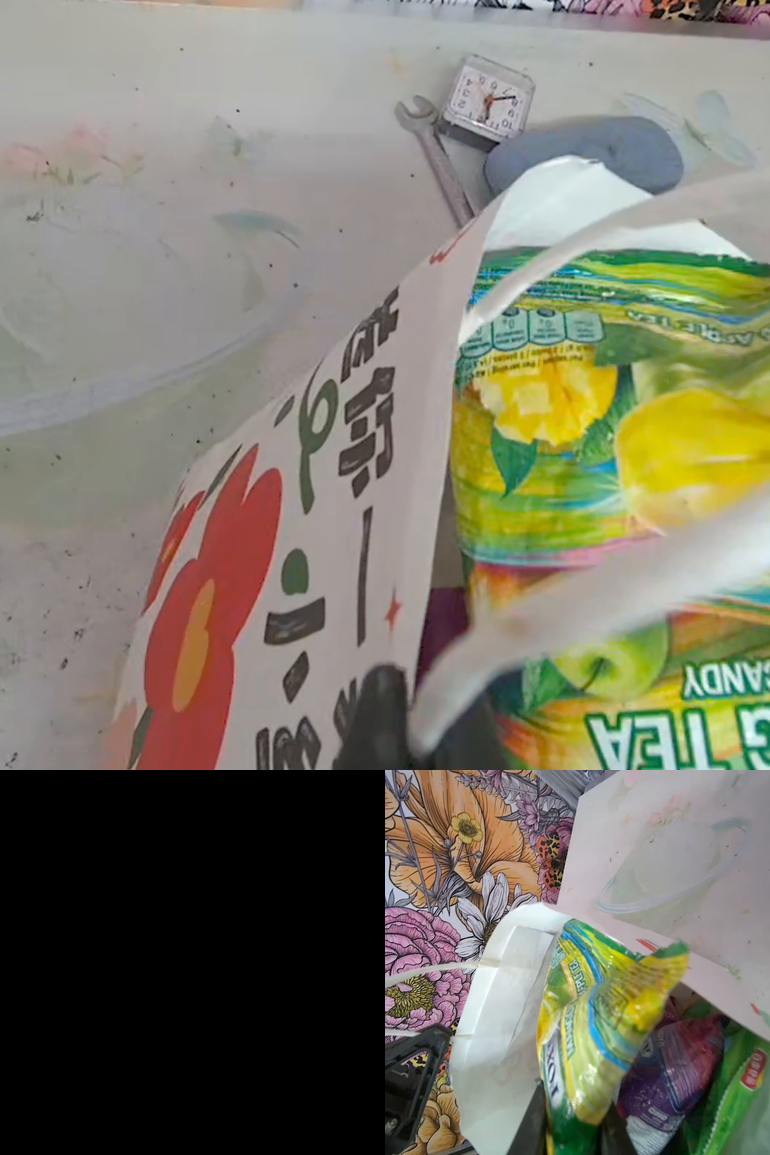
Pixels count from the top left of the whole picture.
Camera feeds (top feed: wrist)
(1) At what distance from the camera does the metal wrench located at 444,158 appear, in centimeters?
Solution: The metal wrench located at 444,158 has a depth from the camera of 55.6 cm.
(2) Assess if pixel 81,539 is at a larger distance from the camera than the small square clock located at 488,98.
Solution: No.
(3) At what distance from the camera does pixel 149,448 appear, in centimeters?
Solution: Relative to the camera, pixel 149,448 sits at a depth of 42.8 cm.
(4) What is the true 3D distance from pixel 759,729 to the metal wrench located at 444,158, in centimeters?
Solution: The distance from pixel 759,729 to the metal wrench located at 444,158 is 45.4 cm.
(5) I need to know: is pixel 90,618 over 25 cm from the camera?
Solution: Yes.
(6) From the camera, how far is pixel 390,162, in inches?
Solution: The depth of pixel 390,162 is 21.6 in.
